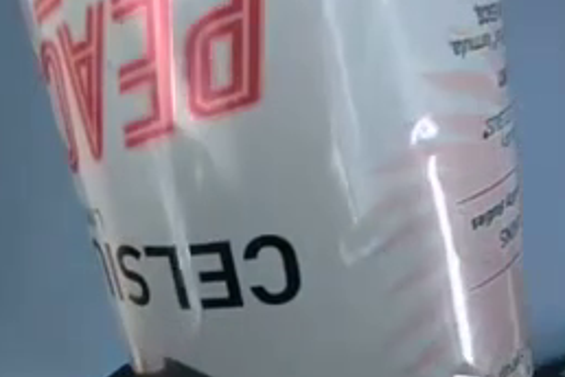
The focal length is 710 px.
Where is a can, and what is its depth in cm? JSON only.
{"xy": [266, 16], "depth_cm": 6.7}
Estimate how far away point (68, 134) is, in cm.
8.0
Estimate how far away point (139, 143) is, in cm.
7.3
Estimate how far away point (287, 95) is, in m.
0.069
